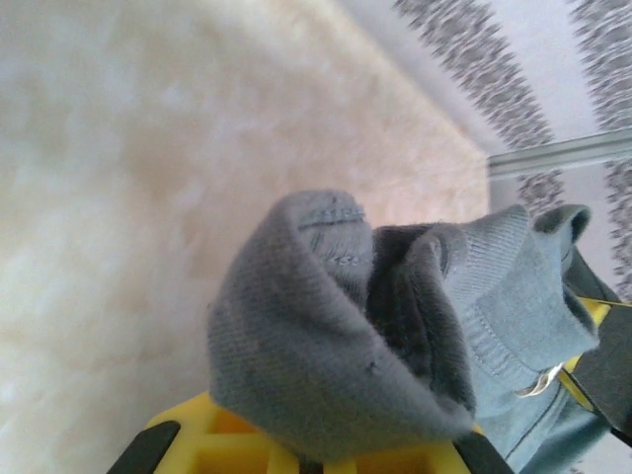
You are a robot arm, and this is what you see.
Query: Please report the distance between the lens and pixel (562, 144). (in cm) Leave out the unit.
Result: 66.4
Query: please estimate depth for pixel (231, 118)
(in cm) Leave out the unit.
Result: 25.5
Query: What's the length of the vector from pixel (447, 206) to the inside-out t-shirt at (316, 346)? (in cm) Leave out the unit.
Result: 52.0
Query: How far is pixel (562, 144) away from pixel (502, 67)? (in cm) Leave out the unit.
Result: 28.1
